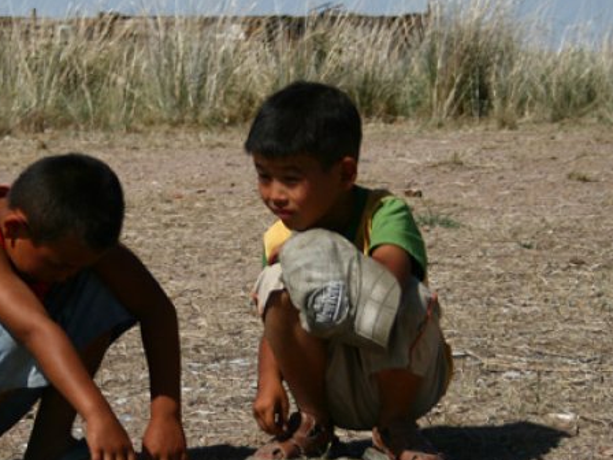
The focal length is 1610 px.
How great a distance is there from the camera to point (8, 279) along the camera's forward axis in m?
3.44

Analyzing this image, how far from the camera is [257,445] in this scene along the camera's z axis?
4103mm

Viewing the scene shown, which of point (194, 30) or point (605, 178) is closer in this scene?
point (605, 178)

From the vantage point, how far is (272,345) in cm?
371

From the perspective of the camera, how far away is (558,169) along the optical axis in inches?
381

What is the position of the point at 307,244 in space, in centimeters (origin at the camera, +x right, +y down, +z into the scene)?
(0, 3, 347)

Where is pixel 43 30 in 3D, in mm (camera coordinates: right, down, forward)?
(-2181, -1650, 13232)

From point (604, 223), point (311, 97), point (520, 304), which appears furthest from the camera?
point (604, 223)

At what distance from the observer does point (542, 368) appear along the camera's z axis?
4.83 m

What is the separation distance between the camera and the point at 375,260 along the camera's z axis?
356 cm

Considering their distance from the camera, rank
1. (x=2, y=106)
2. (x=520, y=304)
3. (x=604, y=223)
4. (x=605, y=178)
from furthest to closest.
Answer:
(x=2, y=106) → (x=605, y=178) → (x=604, y=223) → (x=520, y=304)

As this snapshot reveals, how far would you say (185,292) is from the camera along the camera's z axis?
6035mm

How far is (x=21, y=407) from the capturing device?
3.74m

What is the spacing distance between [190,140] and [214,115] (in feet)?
3.30

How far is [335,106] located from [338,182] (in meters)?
0.19

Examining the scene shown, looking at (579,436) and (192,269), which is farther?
(192,269)

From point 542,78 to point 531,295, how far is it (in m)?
7.43

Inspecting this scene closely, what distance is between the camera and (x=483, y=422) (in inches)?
169

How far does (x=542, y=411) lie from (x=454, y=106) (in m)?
8.60

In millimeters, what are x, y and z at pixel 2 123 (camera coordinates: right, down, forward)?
(-2337, -815, 12246)

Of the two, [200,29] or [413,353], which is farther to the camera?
[200,29]

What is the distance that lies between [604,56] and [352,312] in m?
10.5

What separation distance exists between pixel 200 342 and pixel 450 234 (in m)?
2.30
